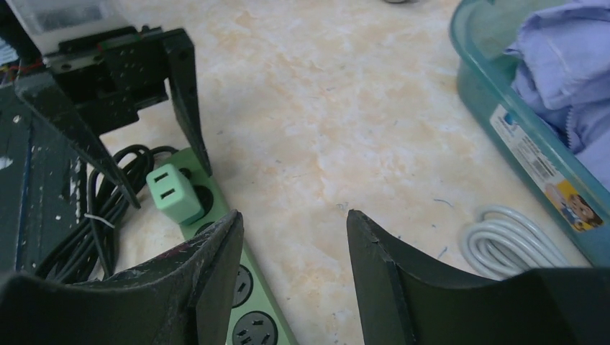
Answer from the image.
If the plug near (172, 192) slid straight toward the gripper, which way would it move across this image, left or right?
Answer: Right.
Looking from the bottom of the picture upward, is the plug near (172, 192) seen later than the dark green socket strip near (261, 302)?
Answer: Yes.
